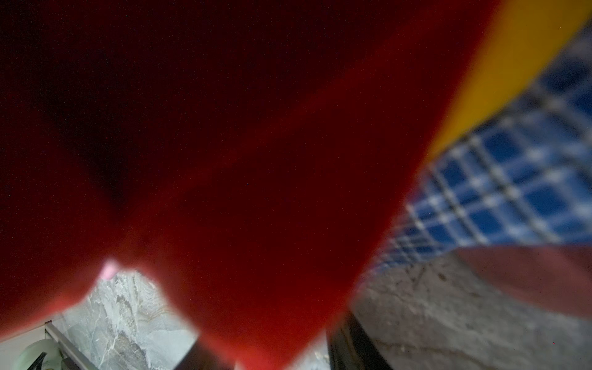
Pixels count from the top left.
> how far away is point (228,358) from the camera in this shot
5.7 cm
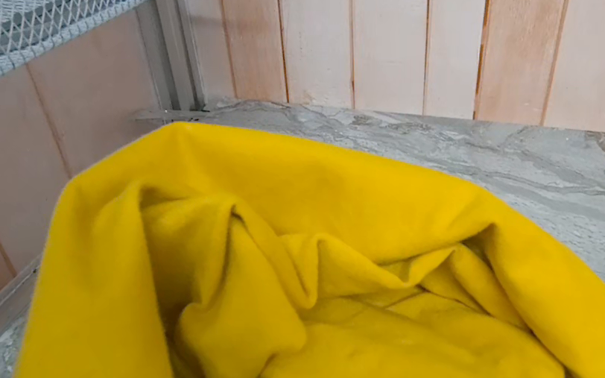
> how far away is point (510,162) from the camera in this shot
37.3 cm
